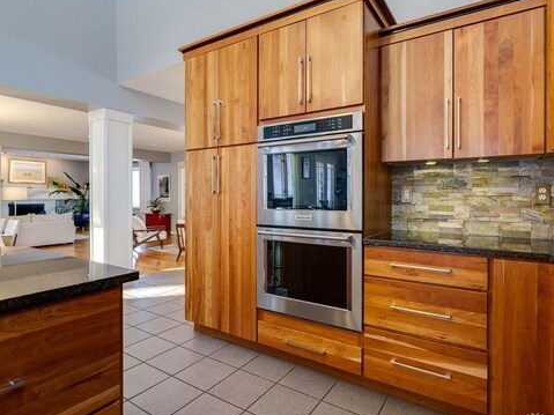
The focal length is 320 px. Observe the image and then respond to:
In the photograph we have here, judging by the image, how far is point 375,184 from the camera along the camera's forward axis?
1.94m

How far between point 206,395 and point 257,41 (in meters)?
2.25

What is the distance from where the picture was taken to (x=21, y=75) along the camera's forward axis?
117 inches

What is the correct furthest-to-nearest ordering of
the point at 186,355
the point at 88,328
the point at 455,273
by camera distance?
the point at 186,355 → the point at 455,273 → the point at 88,328

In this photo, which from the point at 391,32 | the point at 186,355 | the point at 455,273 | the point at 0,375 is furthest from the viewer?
the point at 186,355

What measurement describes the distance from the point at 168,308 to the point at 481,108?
3.14m

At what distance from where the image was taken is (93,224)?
377 cm

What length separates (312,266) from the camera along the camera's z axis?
1.99 metres

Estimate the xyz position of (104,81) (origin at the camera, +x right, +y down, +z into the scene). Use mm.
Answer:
(-1969, -1446, 3625)

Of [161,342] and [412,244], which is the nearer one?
[412,244]

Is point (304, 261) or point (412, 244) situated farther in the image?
point (304, 261)

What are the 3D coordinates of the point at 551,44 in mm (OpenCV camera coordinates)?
(1269, -757, 1468)

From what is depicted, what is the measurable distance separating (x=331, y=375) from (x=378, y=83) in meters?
1.85

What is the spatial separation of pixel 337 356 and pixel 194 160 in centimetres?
171

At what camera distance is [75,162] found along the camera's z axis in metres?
11.9

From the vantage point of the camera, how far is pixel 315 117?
1951mm

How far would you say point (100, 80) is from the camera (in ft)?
11.7

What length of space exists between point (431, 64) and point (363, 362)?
1744 millimetres

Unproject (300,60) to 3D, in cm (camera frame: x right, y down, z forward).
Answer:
(15, -92, 199)

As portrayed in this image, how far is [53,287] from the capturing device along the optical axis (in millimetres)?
867

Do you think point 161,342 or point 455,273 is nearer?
point 455,273

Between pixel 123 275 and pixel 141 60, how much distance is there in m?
3.25

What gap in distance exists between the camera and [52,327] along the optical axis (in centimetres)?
86
